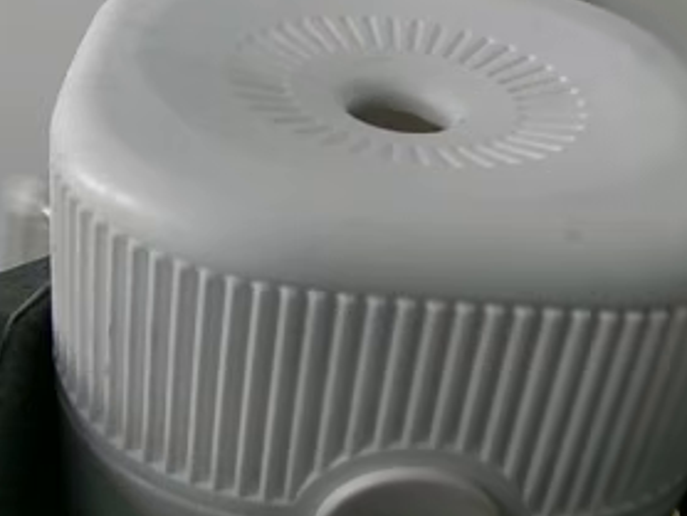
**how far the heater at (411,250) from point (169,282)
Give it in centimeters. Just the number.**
1.6

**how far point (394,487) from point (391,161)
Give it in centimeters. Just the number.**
2.2

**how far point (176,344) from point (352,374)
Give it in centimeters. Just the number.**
1.2

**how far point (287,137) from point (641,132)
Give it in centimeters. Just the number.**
2.8

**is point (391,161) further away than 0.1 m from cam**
No

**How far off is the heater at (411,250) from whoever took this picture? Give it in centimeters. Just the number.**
6.2

